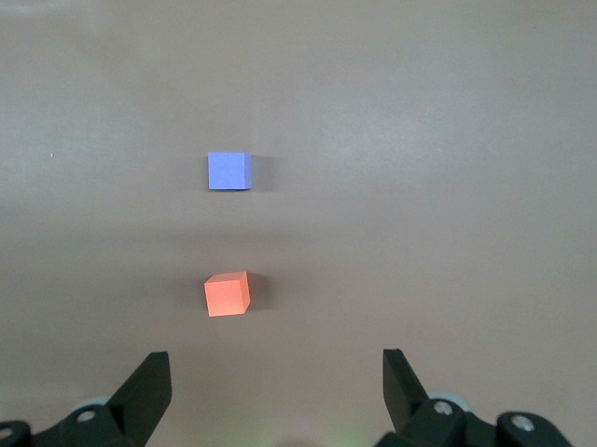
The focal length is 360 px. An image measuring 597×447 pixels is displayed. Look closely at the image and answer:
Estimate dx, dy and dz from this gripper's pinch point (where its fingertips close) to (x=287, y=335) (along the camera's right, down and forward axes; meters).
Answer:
(-0.014, 0.151, 0.522)

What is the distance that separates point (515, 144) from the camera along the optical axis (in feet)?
2.037

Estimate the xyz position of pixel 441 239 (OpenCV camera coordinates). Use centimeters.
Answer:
(25.4, 2.7, 64.9)

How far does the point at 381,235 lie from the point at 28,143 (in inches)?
26.32

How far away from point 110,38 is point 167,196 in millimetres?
292

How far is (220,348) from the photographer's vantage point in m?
0.695

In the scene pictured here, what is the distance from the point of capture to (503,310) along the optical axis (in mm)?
661

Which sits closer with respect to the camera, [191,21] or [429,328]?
[191,21]

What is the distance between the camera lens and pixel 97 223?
0.673 meters

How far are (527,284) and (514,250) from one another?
7.0 centimetres

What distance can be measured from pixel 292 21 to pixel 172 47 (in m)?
0.214

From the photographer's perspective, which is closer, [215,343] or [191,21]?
[191,21]

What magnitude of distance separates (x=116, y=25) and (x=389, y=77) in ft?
1.592

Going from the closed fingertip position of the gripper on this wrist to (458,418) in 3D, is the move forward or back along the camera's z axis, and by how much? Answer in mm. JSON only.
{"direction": "back", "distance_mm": 65}

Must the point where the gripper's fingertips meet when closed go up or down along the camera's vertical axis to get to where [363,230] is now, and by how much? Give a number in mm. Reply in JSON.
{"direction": "up", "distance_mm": 50}

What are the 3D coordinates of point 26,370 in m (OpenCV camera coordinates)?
(-0.550, 0.292, 0.717)

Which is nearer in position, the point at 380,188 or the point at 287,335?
the point at 380,188

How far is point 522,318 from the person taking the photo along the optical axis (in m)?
0.661

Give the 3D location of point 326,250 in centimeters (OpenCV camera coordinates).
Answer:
(4.8, 4.6, 66.0)

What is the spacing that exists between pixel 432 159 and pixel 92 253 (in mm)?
650

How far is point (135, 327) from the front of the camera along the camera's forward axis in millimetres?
696

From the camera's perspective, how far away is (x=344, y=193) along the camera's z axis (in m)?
0.645

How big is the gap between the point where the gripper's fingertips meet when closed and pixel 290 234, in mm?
497

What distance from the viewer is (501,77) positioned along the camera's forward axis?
608 millimetres

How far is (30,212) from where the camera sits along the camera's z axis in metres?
0.675
